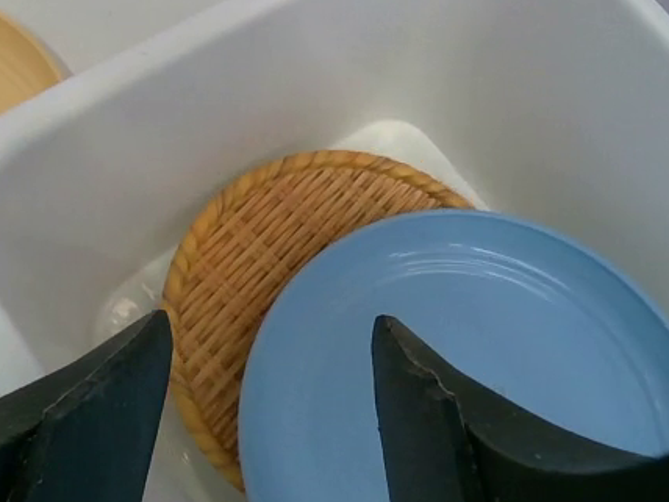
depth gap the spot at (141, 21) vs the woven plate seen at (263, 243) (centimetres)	9.8
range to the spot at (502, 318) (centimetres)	27.8
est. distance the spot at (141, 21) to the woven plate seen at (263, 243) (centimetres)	19.5
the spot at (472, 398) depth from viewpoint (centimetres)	9.3
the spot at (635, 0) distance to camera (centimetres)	25.2
